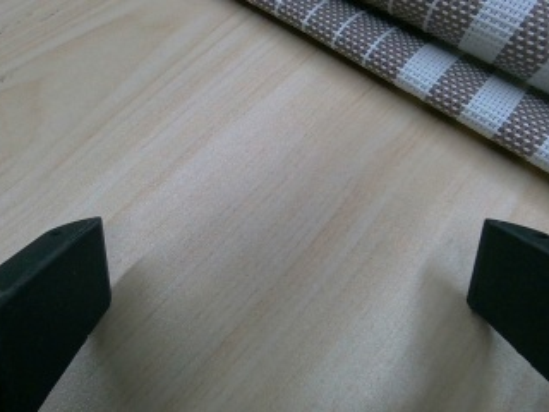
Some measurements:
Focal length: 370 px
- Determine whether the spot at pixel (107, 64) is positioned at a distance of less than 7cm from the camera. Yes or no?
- no
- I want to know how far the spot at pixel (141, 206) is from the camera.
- It's 10.8cm away.
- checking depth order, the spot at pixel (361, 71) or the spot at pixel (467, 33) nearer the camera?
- Closer: the spot at pixel (467, 33)
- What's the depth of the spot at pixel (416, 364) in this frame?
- Around 9.4cm.
